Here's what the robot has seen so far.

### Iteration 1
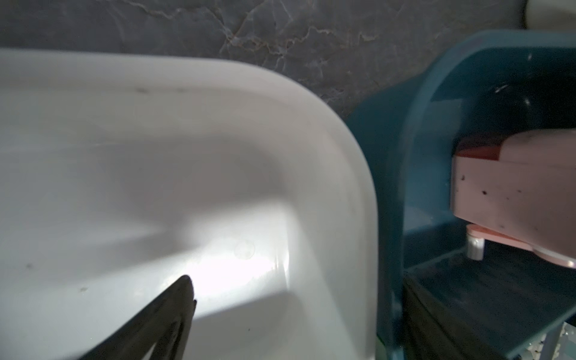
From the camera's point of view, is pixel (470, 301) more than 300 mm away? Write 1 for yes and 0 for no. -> 0
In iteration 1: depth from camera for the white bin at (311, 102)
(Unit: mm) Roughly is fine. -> About 57 mm.
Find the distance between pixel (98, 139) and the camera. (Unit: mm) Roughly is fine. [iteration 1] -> About 90 mm.

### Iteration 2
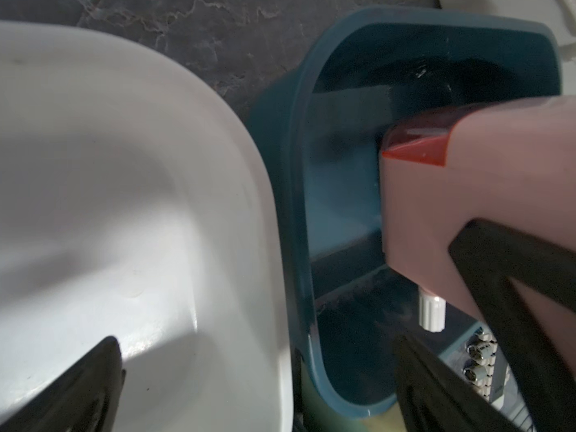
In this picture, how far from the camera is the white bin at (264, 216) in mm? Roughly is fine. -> About 86 mm.
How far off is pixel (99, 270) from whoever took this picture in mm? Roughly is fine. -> About 113 mm.
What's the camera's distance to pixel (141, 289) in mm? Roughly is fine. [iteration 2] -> About 125 mm.

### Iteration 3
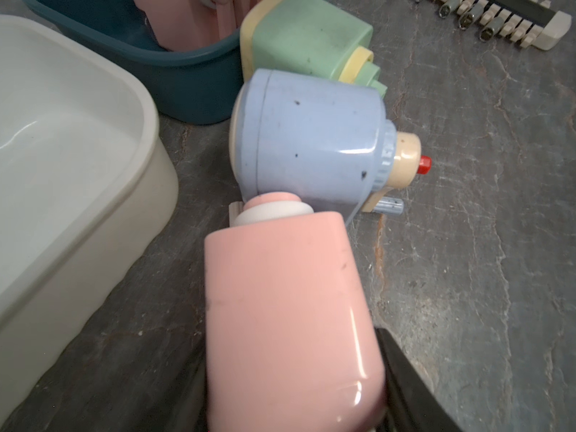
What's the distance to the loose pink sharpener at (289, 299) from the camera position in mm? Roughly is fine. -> About 67 mm.
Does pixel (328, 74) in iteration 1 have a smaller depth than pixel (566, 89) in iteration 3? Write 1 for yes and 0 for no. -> 1
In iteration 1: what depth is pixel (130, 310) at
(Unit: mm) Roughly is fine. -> About 108 mm.
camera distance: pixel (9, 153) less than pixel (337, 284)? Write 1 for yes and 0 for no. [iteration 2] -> 1
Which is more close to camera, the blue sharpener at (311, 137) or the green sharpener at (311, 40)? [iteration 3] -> The blue sharpener.
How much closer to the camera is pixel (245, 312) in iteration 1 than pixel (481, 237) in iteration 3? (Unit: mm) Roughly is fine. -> 40 mm.
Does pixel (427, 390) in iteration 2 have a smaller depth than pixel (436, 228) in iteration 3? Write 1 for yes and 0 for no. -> 1
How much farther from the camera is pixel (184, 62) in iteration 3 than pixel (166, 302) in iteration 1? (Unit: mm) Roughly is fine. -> 53 mm.
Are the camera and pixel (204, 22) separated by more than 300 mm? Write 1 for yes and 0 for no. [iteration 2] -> 0
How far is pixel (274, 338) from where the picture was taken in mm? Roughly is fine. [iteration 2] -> About 97 mm.
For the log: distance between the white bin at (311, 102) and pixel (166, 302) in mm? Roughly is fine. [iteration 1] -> About 89 mm.
